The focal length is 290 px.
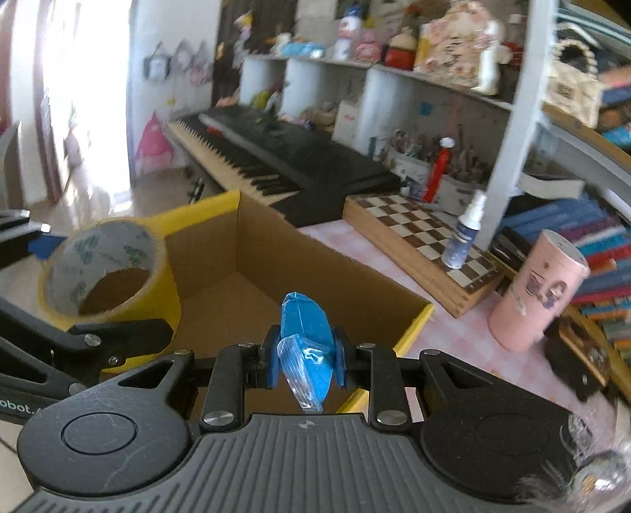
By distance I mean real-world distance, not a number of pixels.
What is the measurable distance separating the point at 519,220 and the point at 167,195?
222.8 centimetres

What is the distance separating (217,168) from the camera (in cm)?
64.5

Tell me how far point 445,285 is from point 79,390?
40.9cm

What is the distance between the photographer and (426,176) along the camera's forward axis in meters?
0.671

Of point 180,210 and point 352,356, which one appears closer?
point 352,356

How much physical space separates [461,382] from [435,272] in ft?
1.138

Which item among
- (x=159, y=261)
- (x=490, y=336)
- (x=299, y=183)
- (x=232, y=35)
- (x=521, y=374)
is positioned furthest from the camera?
(x=232, y=35)

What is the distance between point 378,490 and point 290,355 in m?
0.075

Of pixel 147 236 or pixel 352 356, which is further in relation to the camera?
pixel 147 236

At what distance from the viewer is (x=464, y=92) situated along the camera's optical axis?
16.74 inches

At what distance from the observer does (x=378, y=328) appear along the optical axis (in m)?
0.251

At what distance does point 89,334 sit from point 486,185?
0.762 m

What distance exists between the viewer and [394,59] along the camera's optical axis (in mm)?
529

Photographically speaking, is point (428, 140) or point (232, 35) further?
point (232, 35)

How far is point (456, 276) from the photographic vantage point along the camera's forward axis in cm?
37.1

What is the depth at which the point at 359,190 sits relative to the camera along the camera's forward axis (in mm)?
550

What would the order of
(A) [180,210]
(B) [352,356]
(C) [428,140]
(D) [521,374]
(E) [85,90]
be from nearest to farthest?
(B) [352,356] < (A) [180,210] < (D) [521,374] < (C) [428,140] < (E) [85,90]

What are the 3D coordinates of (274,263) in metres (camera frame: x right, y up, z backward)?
(-0.032, -0.001, -0.316)

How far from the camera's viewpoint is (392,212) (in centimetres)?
49.9

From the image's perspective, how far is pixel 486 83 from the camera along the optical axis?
0.351 metres

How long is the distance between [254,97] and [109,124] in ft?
6.357

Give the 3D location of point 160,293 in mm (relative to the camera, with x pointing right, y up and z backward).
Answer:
(-67, -15, -125)

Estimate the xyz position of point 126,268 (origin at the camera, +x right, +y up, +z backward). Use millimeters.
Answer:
(-121, -5, -174)
